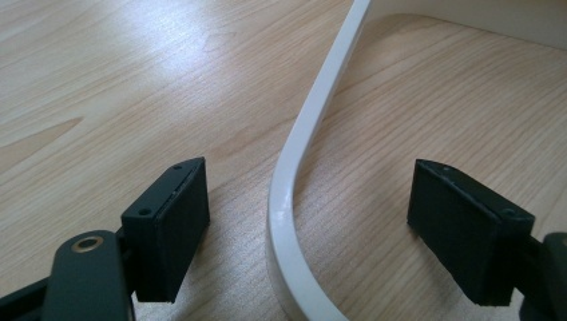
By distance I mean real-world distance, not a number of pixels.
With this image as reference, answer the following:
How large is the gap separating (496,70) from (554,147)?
0.046 metres

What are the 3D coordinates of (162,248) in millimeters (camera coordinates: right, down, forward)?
(-26, 19, 62)

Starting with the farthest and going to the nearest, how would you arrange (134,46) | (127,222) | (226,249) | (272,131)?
(134,46), (272,131), (226,249), (127,222)

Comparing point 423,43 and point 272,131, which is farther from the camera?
point 423,43

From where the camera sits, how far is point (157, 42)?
0.150 meters

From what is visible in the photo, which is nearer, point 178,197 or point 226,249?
point 178,197

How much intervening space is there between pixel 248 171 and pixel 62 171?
7.3cm

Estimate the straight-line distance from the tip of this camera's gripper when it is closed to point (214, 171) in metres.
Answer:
0.037

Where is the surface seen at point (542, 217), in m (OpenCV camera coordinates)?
(0.095, 0.021, 0.105)

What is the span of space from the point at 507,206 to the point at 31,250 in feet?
0.464

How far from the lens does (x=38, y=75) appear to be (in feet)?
0.453

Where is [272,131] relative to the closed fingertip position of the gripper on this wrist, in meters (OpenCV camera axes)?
(-0.014, -0.020, 0.010)

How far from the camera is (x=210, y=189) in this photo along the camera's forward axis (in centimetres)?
11.0

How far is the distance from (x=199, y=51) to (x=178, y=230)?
107 millimetres

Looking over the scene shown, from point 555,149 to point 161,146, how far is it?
16.3 centimetres

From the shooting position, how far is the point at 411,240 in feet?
0.332

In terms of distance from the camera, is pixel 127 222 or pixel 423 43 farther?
pixel 423 43

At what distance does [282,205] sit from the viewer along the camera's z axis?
66 millimetres

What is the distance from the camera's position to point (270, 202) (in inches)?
2.61

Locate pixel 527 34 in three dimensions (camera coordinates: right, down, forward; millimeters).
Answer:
(129, -67, 152)

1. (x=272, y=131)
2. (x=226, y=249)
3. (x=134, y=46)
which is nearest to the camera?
(x=226, y=249)

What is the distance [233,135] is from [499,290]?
0.098 m

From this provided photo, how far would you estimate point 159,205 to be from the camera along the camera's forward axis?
0.065 meters

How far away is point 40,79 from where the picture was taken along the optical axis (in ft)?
0.448

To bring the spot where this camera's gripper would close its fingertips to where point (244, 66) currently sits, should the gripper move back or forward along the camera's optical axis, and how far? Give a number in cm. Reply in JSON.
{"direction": "forward", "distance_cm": 2.8}

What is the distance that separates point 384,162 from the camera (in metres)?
0.116

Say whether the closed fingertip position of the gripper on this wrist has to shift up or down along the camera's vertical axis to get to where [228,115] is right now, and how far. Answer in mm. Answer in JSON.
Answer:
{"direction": "up", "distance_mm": 27}
